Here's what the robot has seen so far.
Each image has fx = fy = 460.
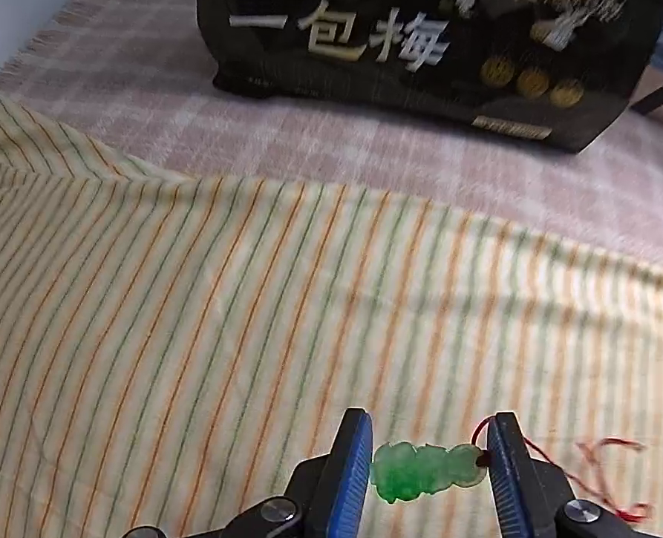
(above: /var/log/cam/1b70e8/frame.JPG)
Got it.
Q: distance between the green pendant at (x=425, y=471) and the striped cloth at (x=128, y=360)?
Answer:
about 11.9 centimetres
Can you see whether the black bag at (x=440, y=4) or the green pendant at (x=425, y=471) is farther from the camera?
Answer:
the black bag
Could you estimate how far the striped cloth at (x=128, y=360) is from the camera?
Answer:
about 16.4 centimetres
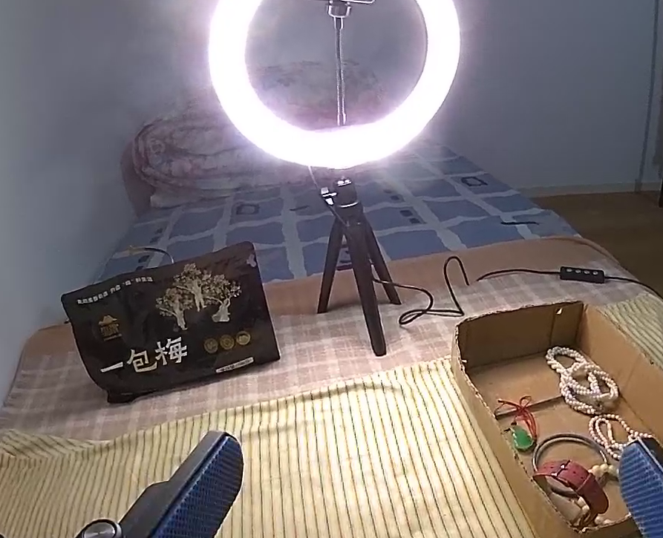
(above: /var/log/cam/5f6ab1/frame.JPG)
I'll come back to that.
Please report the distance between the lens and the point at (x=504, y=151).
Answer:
about 183.2 centimetres
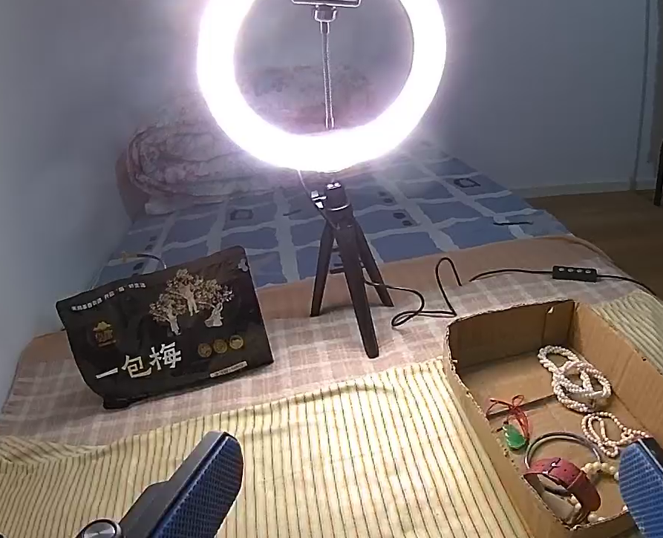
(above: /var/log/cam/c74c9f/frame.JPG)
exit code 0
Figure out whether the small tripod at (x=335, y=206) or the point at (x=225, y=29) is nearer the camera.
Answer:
the point at (x=225, y=29)
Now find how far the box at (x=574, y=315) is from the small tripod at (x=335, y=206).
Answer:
about 30.0 centimetres
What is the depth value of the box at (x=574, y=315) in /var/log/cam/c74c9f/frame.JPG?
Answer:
about 46.1 centimetres
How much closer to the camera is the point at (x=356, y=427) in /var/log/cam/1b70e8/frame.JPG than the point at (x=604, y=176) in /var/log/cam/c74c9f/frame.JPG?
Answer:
182.5 centimetres
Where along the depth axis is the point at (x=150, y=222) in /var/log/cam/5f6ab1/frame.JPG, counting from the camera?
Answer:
about 117.2 centimetres
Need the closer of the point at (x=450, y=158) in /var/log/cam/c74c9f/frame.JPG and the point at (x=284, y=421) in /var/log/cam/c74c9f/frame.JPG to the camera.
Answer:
the point at (x=284, y=421) in /var/log/cam/c74c9f/frame.JPG
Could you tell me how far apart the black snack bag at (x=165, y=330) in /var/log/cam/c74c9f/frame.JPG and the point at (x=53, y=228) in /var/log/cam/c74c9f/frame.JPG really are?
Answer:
about 50.2 centimetres
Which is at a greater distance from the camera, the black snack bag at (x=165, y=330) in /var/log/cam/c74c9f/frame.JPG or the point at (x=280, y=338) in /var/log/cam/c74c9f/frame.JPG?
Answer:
the point at (x=280, y=338) in /var/log/cam/c74c9f/frame.JPG
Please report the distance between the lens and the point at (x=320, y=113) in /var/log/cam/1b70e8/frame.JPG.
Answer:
about 24.3 centimetres
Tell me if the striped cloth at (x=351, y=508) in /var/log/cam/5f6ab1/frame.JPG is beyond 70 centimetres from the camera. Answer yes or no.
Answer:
no
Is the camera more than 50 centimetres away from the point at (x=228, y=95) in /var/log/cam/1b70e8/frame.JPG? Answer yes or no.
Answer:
no
